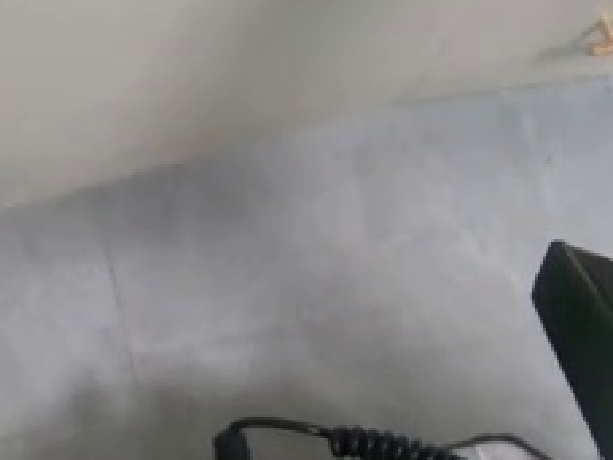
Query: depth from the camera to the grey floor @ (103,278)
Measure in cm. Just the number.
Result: 81
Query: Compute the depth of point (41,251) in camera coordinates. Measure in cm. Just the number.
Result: 79
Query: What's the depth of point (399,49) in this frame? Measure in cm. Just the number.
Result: 73
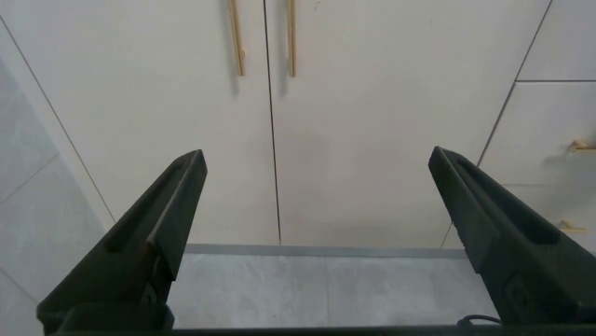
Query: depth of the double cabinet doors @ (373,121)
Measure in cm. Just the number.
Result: 52
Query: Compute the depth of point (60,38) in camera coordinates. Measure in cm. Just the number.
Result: 45
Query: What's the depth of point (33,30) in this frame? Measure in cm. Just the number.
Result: 44
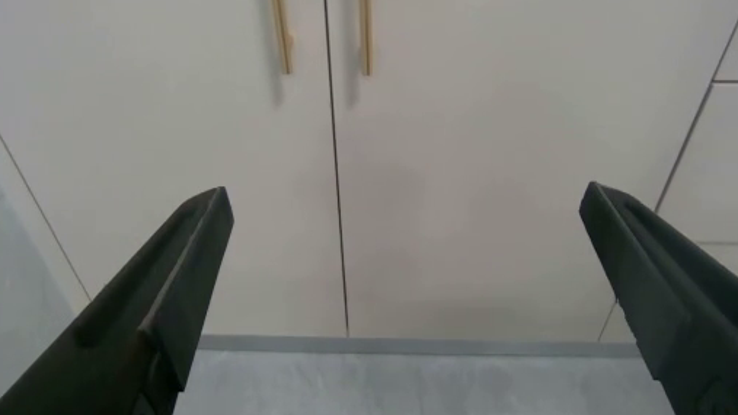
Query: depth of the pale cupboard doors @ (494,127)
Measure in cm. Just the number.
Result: 51
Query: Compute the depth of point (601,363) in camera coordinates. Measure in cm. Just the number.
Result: 82
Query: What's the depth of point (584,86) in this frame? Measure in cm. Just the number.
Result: 48
